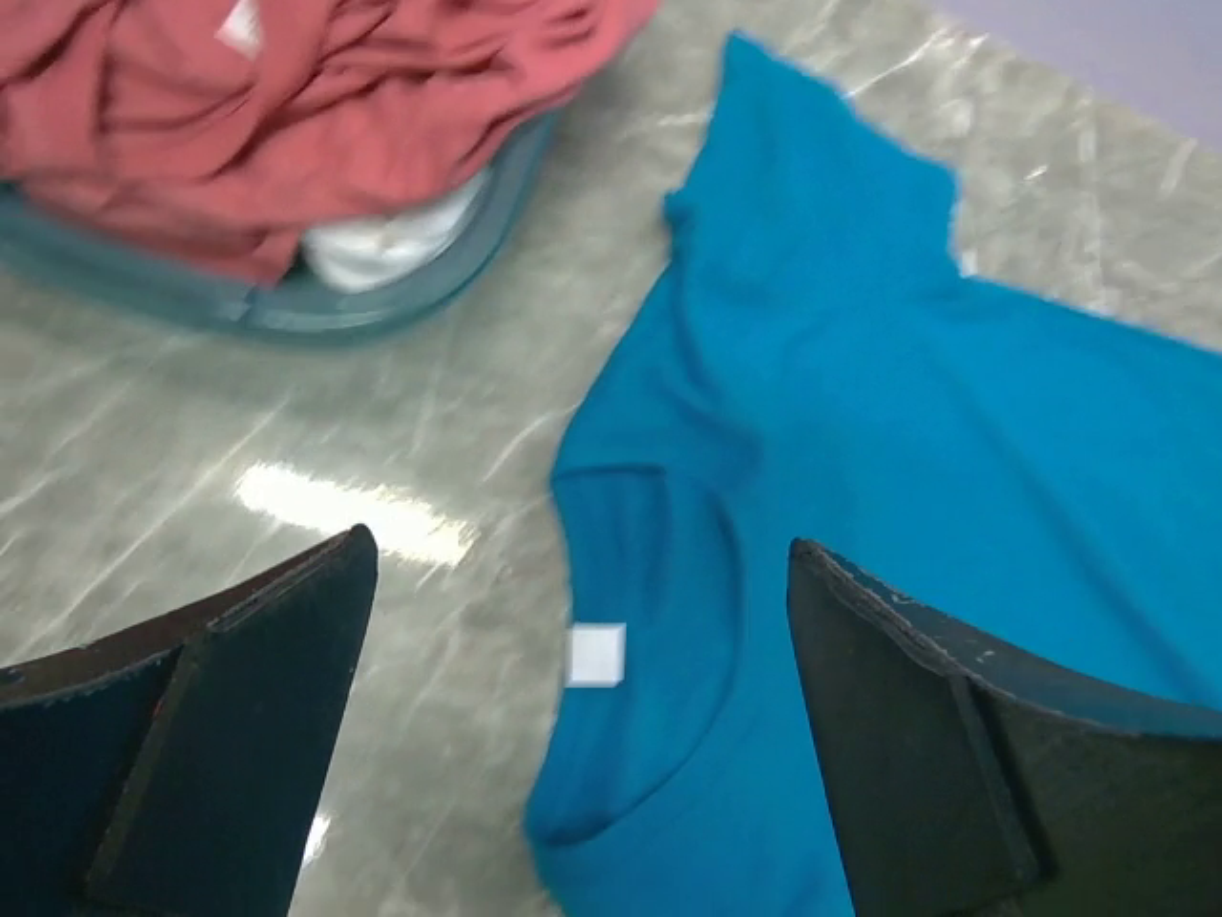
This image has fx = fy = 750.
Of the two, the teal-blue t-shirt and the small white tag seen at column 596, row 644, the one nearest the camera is the small white tag.
